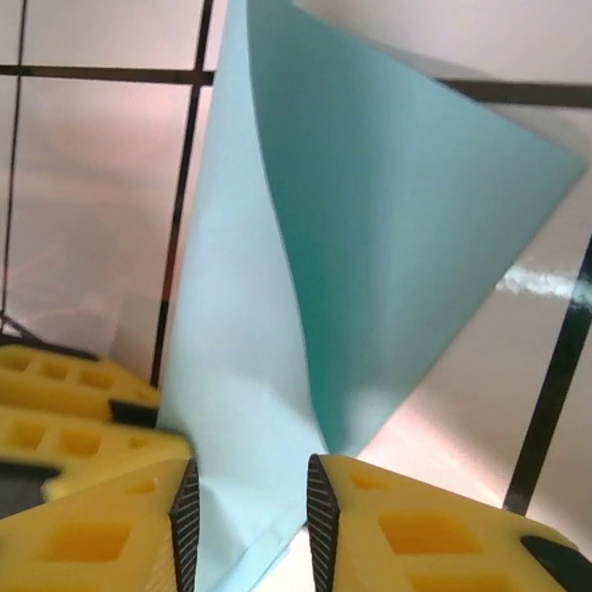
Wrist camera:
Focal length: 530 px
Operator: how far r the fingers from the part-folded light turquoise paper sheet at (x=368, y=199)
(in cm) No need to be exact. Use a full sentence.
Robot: The gap between the jaw tips and the part-folded light turquoise paper sheet is about 6 centimetres.
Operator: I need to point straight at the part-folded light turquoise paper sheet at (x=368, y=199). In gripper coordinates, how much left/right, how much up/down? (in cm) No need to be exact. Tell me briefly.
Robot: It's 2 centimetres to the right and 4 centimetres up.
